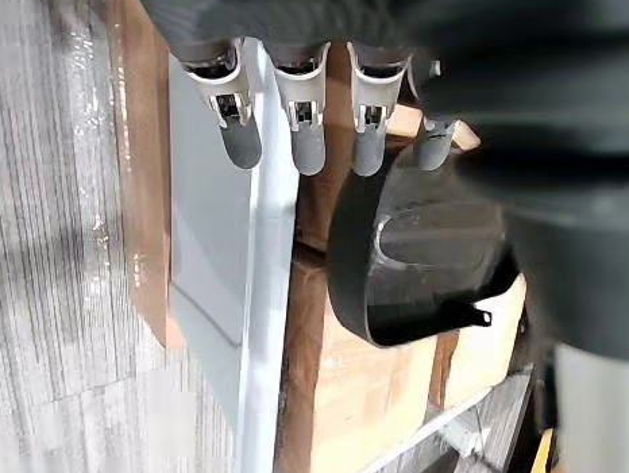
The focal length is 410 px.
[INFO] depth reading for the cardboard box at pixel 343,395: 34.7 cm
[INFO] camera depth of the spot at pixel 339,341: 32.7 cm
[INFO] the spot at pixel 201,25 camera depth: 8.7 cm
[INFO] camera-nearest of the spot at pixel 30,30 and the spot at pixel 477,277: the spot at pixel 477,277
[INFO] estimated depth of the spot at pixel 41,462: 77.0 cm
